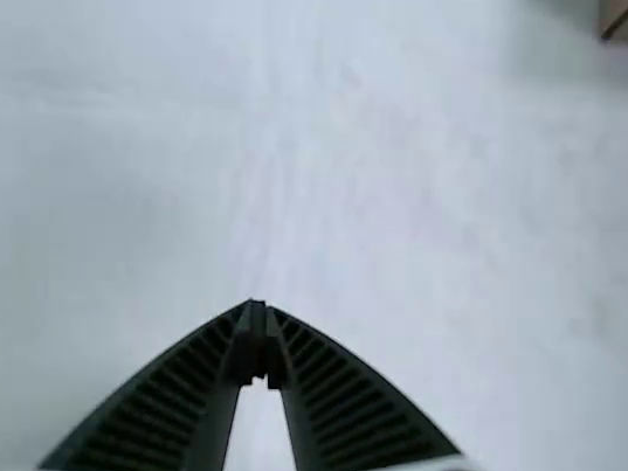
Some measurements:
(1) Let me know the depth of the surface at (206, 198).
Solution: 9.0 in
(2) Now find how far the surface at (145, 54) is from the surface at (461, 177).
Solution: 6.0 in
(3) What is the distance between the camera and the surface at (523, 387)?
Solution: 8.1 in
(4) What's the length of the vector from the surface at (346, 196) to the surface at (206, 198)?
Solution: 2.4 in
(5) Work out how far the surface at (523, 387) is from the surface at (154, 244).
Solution: 6.3 in
(6) Depth-wise, the surface at (484, 426) or the surface at (145, 54): which comes first?
Solution: The surface at (484, 426)
(7) Give me the depth of the surface at (461, 177).
Solution: 8.7 in
